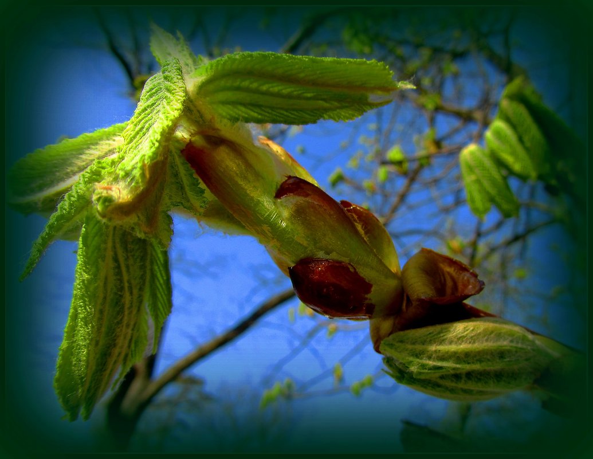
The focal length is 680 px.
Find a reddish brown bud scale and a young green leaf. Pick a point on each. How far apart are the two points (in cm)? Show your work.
Reddish brown bud scale: at (332, 288), depth ≈ 10.6 cm
Young green leaf: at (291, 87), depth ≈ 11.1 cm
Difference in the image plane ≈ 3.3 cm
Depth difference = 11.1 − 10.6 = 0.5 cm
Distance = √(difference in the image plane² + depth difference²) = √(3.3² + 0.5²) = 3.3 cm
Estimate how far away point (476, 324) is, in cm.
10.7
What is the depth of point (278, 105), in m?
0.114
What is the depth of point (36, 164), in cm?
11.7
